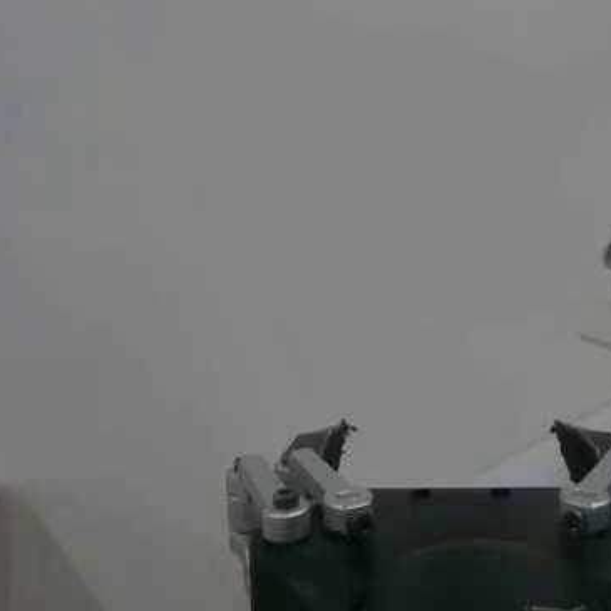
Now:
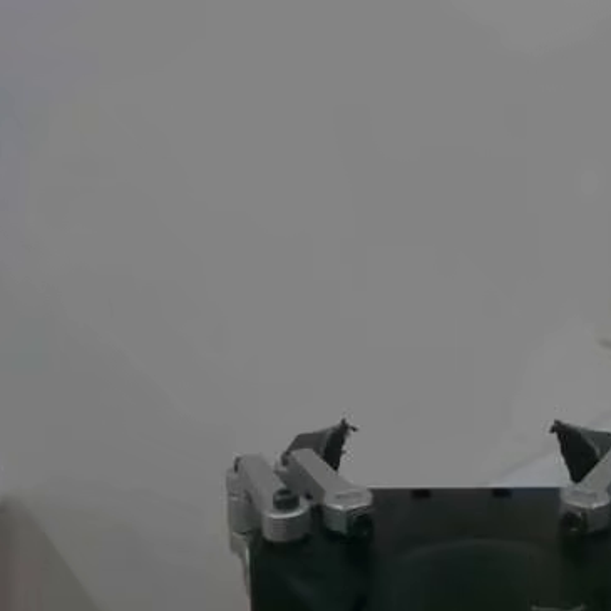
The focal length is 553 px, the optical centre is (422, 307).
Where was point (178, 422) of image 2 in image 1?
[170, 413]
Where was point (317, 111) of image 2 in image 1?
[306, 104]
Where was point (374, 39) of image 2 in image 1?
[362, 32]
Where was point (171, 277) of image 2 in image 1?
[162, 269]
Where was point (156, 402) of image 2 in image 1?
[148, 393]
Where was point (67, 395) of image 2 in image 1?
[61, 386]
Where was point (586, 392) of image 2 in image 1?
[574, 383]
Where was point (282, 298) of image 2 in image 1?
[272, 290]
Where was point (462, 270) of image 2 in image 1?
[451, 262]
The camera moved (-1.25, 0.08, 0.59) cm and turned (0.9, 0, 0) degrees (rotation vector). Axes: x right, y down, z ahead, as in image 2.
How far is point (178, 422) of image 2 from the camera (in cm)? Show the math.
In image 1: (170, 413)
Lens distortion: small
Without the rotation = (170, 413) rotated by (-0.9, 0, 0) degrees = (169, 422)
Parallax in x = 169 - 178 = -9 px, too small to triangulate
Estimated depth: about 62.7 cm
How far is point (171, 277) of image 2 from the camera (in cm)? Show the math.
In image 1: (162, 269)
Lens distortion: small
Without the rotation = (162, 269) rotated by (-0.9, 0, 0) degrees = (162, 278)
Parallax in x = 162 - 171 = -9 px, too small to triangulate
Estimated depth: about 60.0 cm
